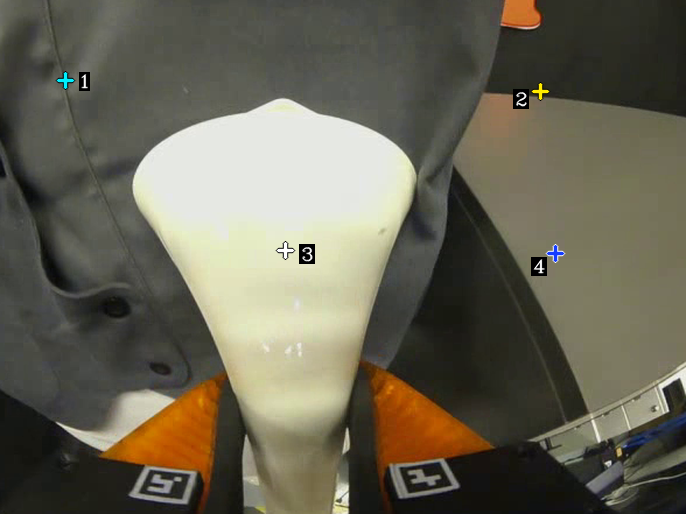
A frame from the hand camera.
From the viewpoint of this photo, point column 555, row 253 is 7.9 in away.
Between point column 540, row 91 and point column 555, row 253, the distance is 38.3 in.
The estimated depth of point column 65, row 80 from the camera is 4.2 in.
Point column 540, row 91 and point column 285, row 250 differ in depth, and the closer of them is point column 285, row 250.
